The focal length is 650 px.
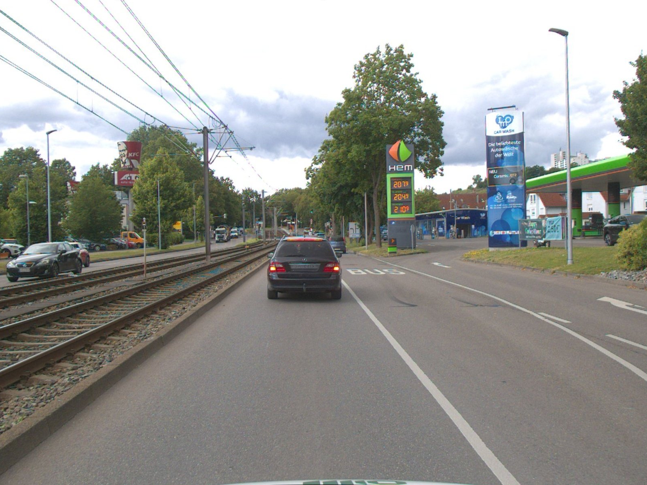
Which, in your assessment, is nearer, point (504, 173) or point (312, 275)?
point (312, 275)

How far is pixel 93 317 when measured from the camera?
12.4 meters

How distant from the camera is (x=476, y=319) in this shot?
40.1 feet

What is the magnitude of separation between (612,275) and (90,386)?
16947 millimetres

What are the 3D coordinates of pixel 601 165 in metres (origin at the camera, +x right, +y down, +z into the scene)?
(19.77, -5.24, 46.44)

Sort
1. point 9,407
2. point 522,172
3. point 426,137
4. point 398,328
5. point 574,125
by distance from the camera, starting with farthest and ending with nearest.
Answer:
point 426,137 → point 522,172 → point 574,125 → point 398,328 → point 9,407

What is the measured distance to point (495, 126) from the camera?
1431 inches

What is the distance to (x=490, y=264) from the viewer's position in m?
30.5

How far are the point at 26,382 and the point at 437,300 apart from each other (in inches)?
435

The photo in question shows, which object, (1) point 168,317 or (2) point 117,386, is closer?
(2) point 117,386

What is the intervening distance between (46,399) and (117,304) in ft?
30.3

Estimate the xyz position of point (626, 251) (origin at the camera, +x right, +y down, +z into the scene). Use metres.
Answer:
(8.92, 0.27, 19.21)

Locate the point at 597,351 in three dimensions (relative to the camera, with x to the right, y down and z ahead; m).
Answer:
(3.73, 1.41, 8.92)

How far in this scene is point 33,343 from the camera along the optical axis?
9634 mm

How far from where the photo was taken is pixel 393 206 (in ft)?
160

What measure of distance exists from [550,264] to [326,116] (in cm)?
2953

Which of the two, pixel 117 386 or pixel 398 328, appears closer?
pixel 117 386

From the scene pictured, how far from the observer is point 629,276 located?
18279 millimetres

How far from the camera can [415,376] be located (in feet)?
23.8

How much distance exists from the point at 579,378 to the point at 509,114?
30.8 metres

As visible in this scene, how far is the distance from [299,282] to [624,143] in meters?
18.7

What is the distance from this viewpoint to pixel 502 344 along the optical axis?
31.0 ft

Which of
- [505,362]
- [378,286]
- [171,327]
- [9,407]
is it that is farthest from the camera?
[378,286]
